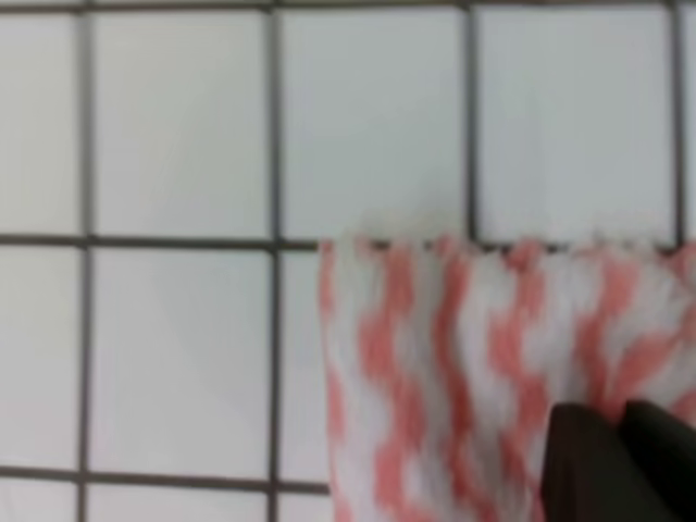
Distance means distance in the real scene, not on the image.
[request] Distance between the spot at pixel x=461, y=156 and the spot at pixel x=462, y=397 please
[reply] Around 4.9 centimeters.
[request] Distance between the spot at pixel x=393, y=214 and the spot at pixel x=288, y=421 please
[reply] Around 4.7 centimeters.
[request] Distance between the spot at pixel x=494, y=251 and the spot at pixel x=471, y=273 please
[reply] Around 0.6 centimeters.
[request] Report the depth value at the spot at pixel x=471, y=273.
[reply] 13.5 centimeters from the camera.
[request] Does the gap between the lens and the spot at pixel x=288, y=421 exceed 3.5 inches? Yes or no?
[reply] yes
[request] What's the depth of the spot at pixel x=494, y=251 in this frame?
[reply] Around 13.6 centimeters.
